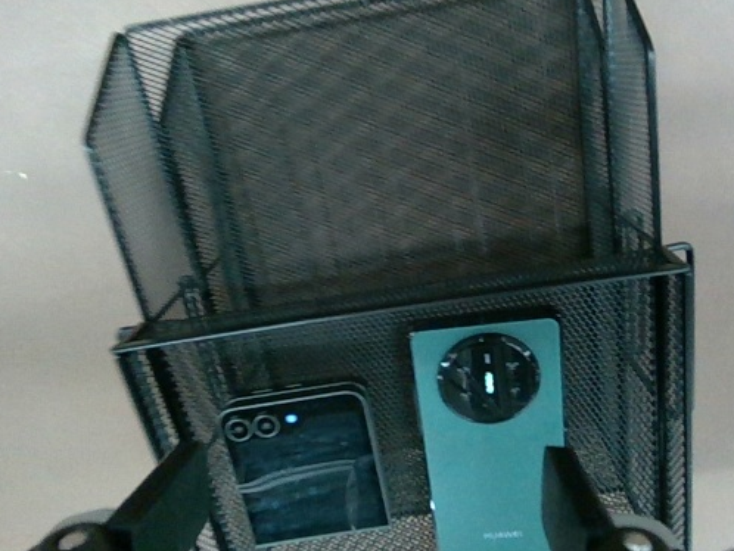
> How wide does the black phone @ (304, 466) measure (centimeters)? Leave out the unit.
6.9
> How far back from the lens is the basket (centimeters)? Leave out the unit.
36.0
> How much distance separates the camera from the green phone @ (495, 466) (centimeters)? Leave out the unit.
28.0
